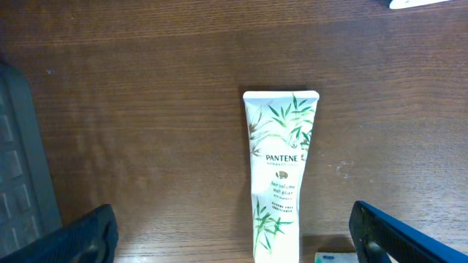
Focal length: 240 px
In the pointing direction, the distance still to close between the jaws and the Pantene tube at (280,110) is 15.4 centimetres.
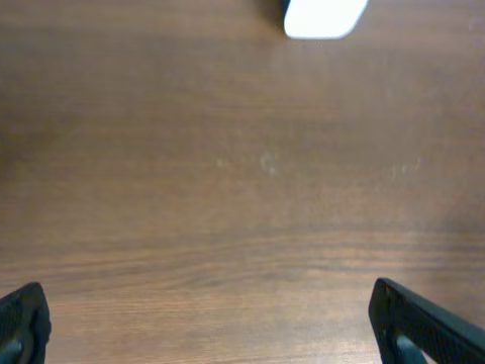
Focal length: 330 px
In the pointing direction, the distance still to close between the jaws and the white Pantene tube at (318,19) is 34.8 centimetres.
